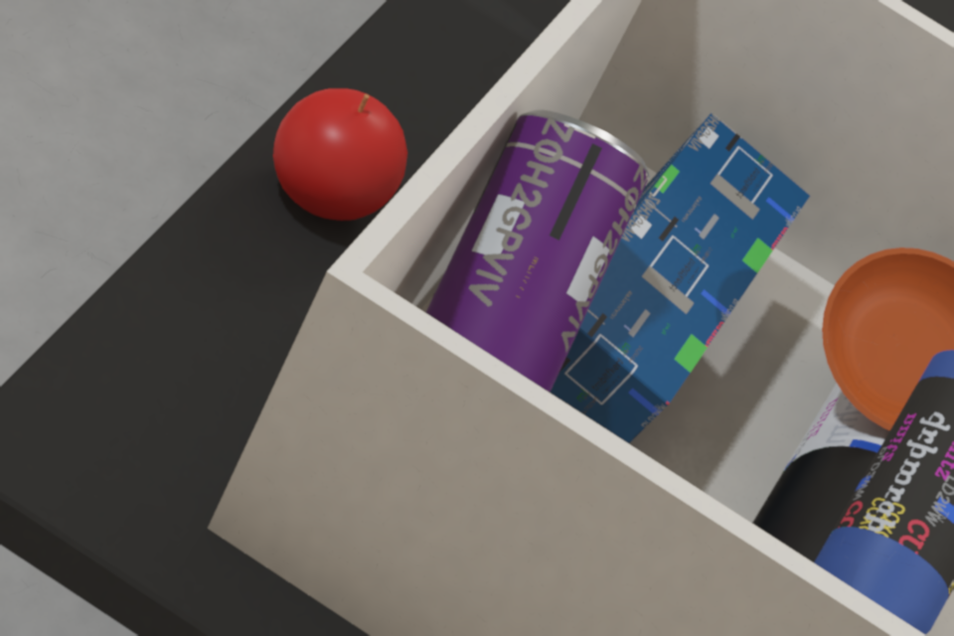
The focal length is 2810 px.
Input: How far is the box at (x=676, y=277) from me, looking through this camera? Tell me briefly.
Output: The depth of the box at (x=676, y=277) is 4 feet.
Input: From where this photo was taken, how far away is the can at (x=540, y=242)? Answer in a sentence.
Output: The photo places the can at (x=540, y=242) at a depth of 4 feet.
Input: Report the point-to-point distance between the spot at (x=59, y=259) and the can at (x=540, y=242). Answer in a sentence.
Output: In the real scene, the spot at (x=59, y=259) and the can at (x=540, y=242) are separated by 4 feet, point to point.
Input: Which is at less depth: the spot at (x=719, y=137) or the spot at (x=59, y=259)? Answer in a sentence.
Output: Comparing the spot at (x=719, y=137) and the spot at (x=59, y=259), the smaller distance from the camera belongs to the spot at (x=719, y=137).
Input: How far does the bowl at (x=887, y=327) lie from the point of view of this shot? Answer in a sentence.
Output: Measured from the camera, the bowl at (x=887, y=327) is 4 feet away.
